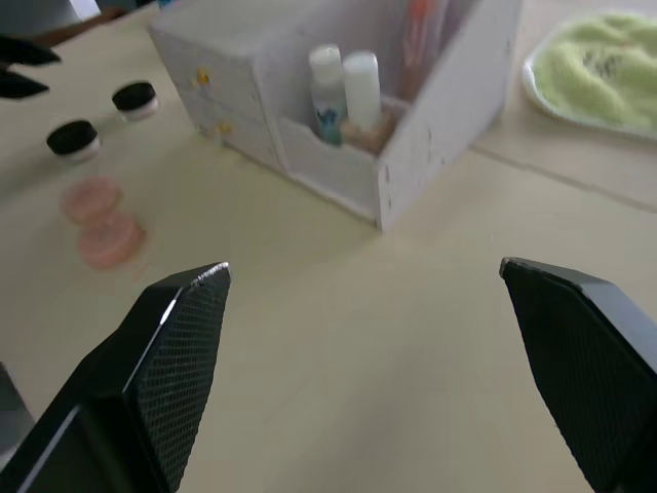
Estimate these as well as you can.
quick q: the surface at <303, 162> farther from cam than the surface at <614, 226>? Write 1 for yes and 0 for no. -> 1
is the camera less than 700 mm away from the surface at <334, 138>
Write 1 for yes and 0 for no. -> 1
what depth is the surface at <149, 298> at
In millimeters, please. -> Approx. 73 mm
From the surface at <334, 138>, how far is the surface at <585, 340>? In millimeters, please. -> Approx. 279 mm
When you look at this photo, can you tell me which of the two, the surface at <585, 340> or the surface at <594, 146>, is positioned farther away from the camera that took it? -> The surface at <594, 146>
